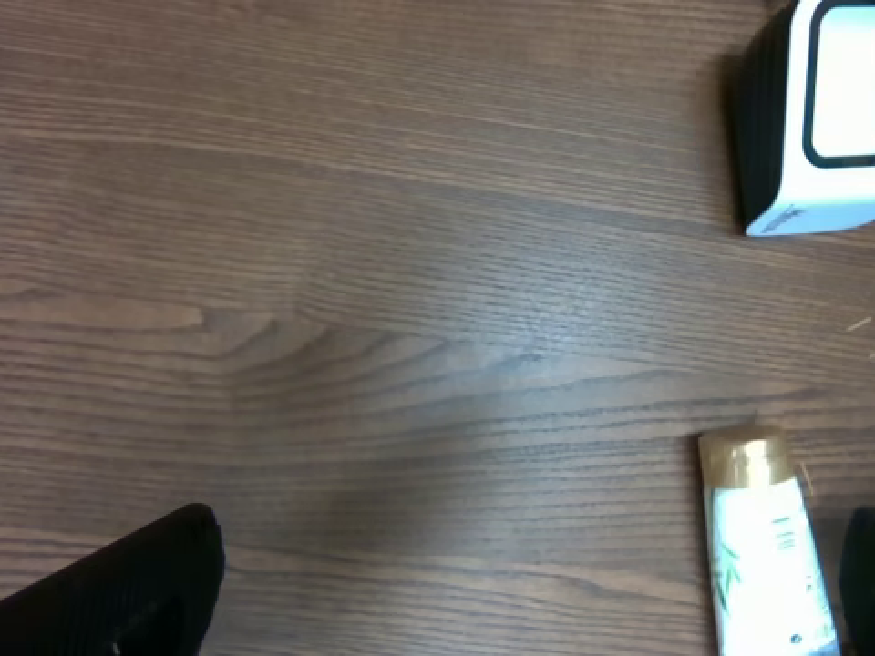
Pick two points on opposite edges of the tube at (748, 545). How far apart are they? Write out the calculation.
Actual size: about 5.8 cm
Endpoints: (707, 550), (814, 538)
Size in the image = sqrt((814 - 707)^2 + (550 - 538)^2) = 108 px
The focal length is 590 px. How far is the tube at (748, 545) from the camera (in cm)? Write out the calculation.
Depth = focal length * actual size / size in the image = 590 * 5.8 / 108 = 31.7 cm
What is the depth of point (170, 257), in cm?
32.1
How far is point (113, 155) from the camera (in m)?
0.321
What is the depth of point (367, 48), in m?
0.348
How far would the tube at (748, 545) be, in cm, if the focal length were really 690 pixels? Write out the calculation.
Depth = focal length * actual size / size in the image = 690 * 5.8 / 108 = 37.1 cm
